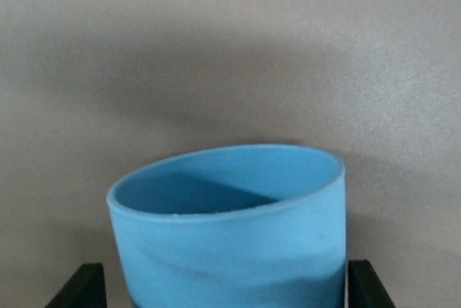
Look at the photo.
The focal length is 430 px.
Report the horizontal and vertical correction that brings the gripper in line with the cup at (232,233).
4 mm right, then 35 mm up
